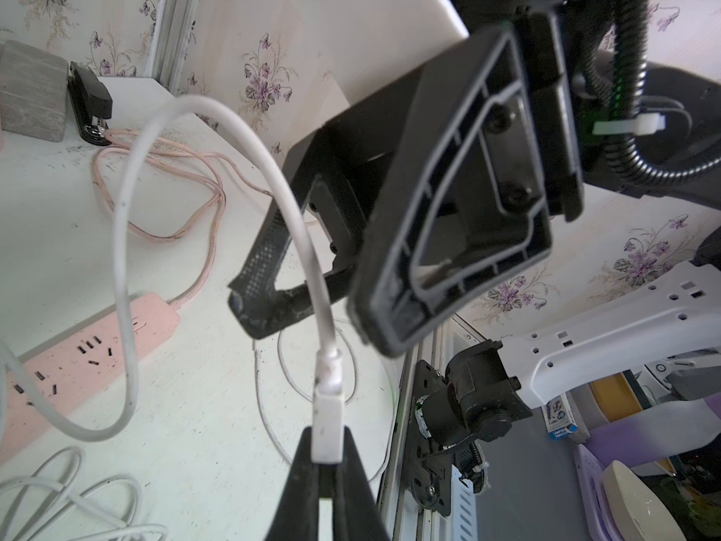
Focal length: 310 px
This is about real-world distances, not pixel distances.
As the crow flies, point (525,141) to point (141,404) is 12.9 inches.
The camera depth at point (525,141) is 3.6 inches.
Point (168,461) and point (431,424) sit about 12.4 inches from each other.
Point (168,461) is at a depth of 9.7 inches.
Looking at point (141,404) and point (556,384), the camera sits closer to point (141,404).
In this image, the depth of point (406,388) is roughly 19.1 inches.
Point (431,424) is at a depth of 16.8 inches.
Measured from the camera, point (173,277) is 13.8 inches away.
